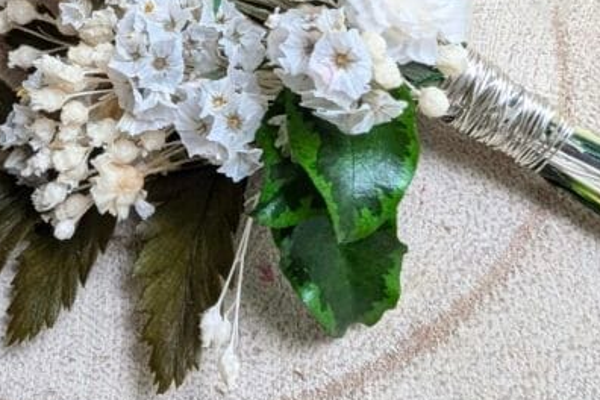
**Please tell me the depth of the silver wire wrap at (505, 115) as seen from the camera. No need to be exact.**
23 centimeters

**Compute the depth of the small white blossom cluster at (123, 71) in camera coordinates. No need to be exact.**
22 centimeters

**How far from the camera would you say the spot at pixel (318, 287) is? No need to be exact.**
22 centimeters

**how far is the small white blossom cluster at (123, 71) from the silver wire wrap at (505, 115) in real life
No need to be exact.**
5 centimeters

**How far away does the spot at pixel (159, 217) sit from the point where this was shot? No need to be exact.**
23 centimeters

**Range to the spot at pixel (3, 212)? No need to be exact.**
23 centimeters

